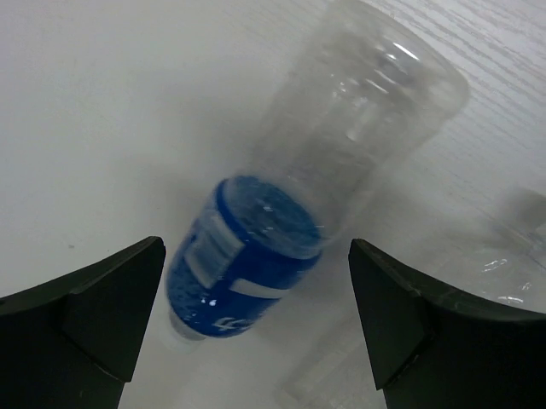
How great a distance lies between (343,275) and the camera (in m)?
0.207

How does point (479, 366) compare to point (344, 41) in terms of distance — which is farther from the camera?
point (344, 41)

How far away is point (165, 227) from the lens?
0.771 feet

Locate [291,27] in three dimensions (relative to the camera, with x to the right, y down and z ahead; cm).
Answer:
(1.3, -9.3, 17.1)

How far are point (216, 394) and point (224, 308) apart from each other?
0.155m

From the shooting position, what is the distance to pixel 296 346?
23.5 centimetres

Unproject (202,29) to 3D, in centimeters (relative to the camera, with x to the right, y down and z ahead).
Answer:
(-3.5, -9.9, 18.4)

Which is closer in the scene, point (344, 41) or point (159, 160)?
point (344, 41)

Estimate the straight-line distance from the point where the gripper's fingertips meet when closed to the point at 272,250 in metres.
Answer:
0.009

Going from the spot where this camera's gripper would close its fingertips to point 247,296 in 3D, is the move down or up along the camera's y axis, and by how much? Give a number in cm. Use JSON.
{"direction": "down", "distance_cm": 2.5}

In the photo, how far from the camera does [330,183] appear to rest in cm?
19.1

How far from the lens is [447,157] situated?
0.557 ft

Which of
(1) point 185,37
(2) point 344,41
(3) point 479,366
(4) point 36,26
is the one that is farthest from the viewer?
(4) point 36,26

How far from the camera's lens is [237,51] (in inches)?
7.20

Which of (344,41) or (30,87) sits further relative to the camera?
(30,87)

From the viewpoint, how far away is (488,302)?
0.076 meters

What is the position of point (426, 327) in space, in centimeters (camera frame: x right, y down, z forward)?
(3.7, 2.7, 7.6)

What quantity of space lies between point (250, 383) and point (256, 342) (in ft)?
0.139

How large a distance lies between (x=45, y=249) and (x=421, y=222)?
28.6 centimetres

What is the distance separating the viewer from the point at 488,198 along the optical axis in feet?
0.560

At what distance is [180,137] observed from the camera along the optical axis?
0.209 m

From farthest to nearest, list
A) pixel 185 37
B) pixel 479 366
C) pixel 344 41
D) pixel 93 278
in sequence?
pixel 185 37, pixel 344 41, pixel 93 278, pixel 479 366

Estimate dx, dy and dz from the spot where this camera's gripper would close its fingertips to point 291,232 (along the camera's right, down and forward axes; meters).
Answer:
(0.017, -0.005, 0.012)

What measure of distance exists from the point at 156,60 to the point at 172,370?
24.0cm

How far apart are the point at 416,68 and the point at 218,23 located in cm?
10.6

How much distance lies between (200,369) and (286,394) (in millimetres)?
72

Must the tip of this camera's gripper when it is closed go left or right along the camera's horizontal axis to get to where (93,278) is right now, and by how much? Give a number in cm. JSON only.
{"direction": "left", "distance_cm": 4.5}
